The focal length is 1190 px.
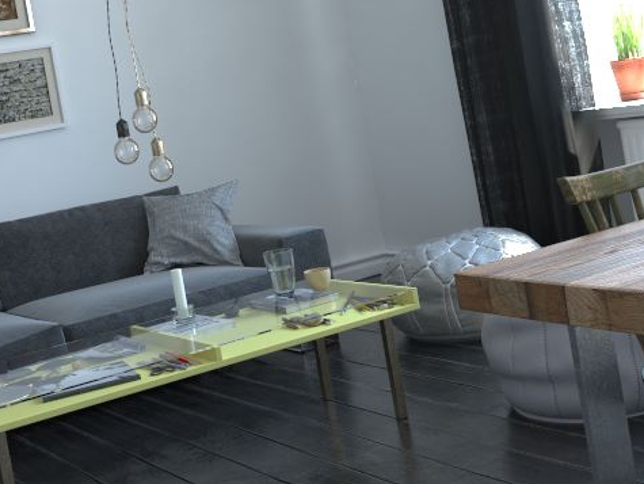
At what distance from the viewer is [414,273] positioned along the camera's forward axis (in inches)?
184

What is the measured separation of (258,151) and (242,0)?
2.55 feet

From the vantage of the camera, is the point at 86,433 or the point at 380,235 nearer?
the point at 86,433

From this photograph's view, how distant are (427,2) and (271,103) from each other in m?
0.97

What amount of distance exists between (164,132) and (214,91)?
1.15 feet

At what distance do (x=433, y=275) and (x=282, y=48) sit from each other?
202 centimetres

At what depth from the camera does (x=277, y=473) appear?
11.4ft

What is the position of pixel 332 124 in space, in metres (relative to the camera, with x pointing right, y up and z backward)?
(0.06, 0.63, -6.34)

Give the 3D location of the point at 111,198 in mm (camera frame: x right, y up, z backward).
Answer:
(-1007, 206, -5678)

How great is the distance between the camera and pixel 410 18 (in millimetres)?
5901

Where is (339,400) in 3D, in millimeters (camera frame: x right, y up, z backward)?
(55, -529, -4114)

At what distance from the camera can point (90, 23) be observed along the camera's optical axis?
5590 mm

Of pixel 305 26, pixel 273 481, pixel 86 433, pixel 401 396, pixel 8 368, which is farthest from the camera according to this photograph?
pixel 8 368

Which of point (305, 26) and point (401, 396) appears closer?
point (401, 396)

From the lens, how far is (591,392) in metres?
2.00

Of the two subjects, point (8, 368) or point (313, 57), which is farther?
point (8, 368)

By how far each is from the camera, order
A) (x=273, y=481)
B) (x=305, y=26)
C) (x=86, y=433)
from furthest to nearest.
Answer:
(x=305, y=26), (x=86, y=433), (x=273, y=481)

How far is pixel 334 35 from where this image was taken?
6331 mm

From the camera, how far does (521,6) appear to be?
501cm

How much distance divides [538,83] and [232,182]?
138 cm

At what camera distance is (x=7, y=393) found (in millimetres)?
10302

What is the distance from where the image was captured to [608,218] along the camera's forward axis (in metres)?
4.95

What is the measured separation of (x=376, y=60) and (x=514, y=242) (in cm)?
183
